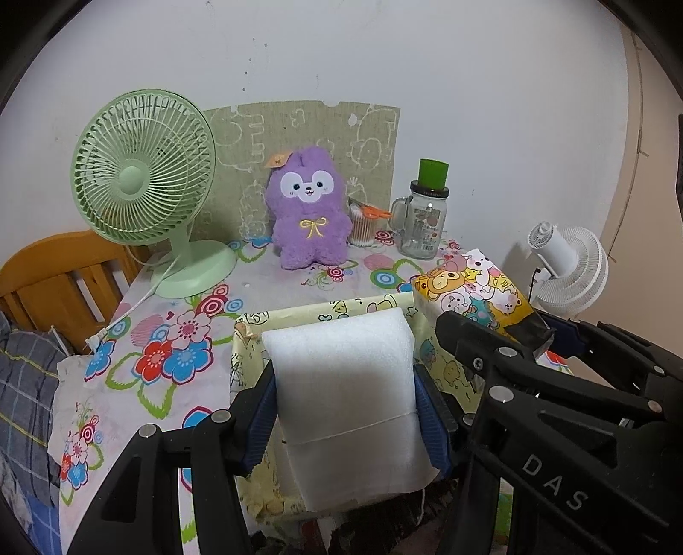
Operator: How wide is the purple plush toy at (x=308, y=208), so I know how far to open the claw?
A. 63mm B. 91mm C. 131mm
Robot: C.
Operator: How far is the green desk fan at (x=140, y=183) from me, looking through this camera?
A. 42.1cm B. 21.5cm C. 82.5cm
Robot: B.
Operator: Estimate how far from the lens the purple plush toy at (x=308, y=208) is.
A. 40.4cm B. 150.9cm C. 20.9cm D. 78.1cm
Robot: A.
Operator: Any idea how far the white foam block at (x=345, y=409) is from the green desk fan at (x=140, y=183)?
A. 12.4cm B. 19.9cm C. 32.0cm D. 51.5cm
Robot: C.
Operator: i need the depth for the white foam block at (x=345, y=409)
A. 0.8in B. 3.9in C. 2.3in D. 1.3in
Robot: B.
